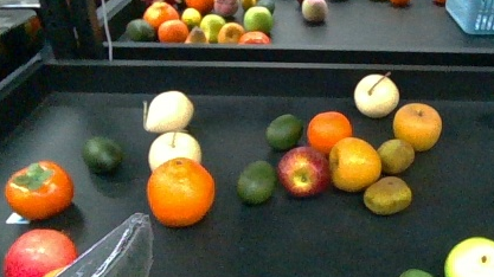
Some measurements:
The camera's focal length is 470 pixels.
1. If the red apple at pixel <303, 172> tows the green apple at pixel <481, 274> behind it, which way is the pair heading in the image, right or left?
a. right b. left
b
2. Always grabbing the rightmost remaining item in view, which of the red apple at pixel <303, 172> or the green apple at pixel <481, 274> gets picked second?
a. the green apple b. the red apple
b
